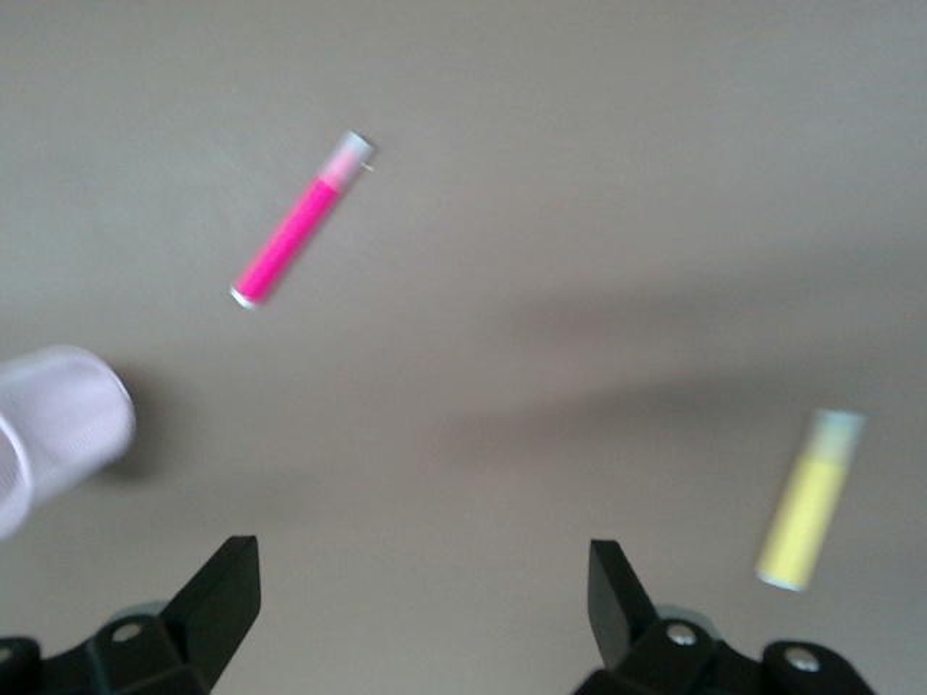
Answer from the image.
1. I'm trying to figure out which is closer to the gripper's fingertips, the yellow pen @ (810,498) or the holder @ (60,429). Which is it?
The holder.
2. is the magenta-pink pen @ (303,222) close enough for the fingertips if they can only reach 54 cm? Reply YES or NO.
YES.
